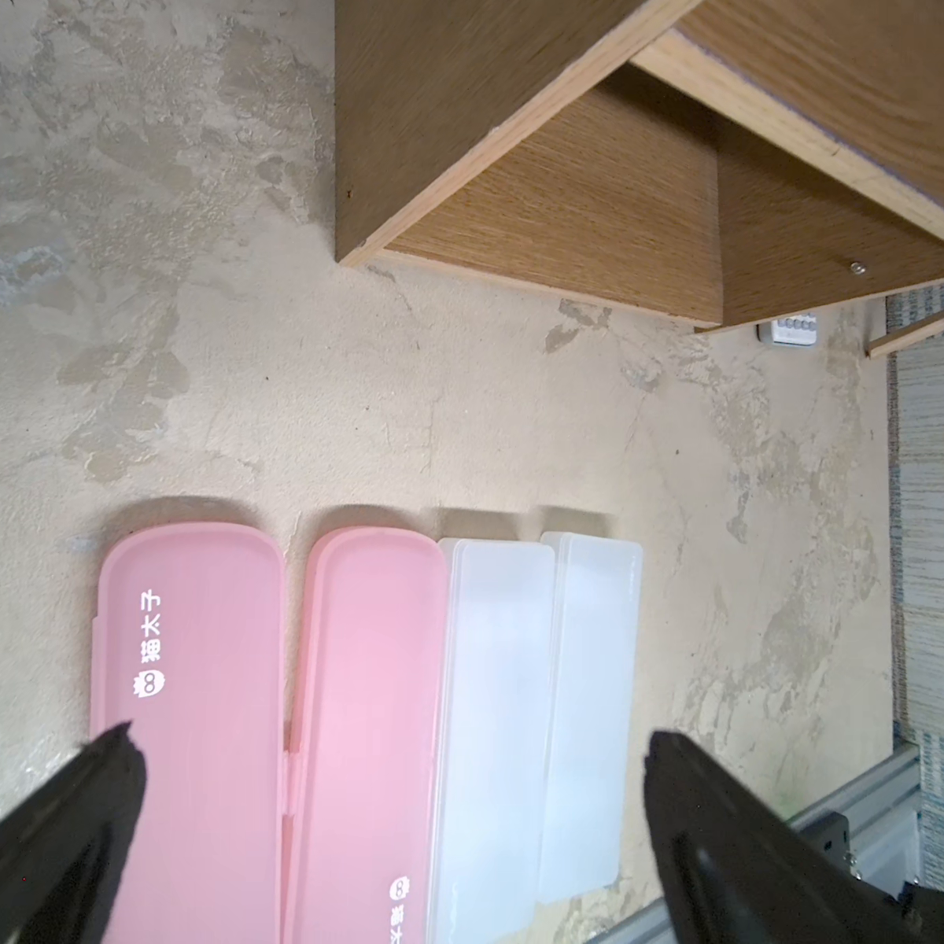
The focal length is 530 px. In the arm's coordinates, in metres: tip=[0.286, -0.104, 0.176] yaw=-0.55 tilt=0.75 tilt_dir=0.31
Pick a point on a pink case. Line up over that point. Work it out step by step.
Pink case: pixel (356, 843)
Spot straight below the gripper: (222, 615)
Error right in the image ≈ 0.064 m
Error up in the image ≈ -0.107 m
Image right, in the arm's axes = (cos(yaw), sin(yaw)) = (cos(-0.55), sin(-0.55)) = (0.853, -0.523)
Image up, in the arm's axes = (-sin(yaw), cos(yaw)) = (0.523, 0.853)
Move = error right × image right + error up × image up = 0.064 × (0.853, -0.523) + (-0.107) × (0.523, 0.853) = (-0.001, -0.125) m
Target = tip + move = (0.286, -0.104) + (-0.001, -0.125) = (0.285, -0.229) m
Distance to move = √((-0.001)² + (-0.125)²) = 0.125 m
Already lined up (within 0.02 m)? 0.125 ≥ 0.02, so no
